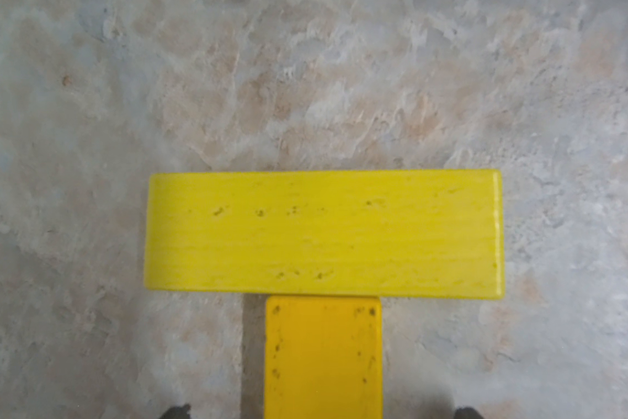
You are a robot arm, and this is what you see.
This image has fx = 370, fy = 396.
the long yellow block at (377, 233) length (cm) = 8.7
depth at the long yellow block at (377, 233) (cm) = 8.6
